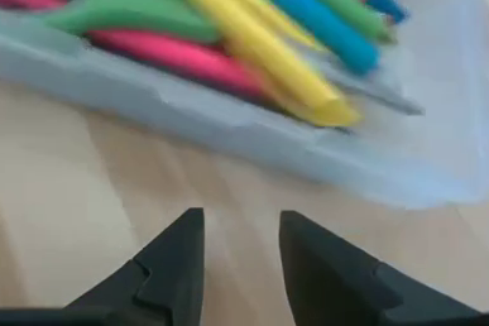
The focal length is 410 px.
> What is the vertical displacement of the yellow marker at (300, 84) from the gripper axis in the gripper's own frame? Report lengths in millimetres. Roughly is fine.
up: 29 mm
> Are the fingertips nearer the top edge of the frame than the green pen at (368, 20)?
no
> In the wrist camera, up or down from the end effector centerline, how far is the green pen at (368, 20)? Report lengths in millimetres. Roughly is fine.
up: 48 mm
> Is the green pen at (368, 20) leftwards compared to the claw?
no
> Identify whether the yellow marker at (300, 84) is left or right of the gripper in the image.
right
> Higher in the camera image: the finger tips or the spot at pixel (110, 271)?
the finger tips
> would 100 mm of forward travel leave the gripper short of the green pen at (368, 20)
no
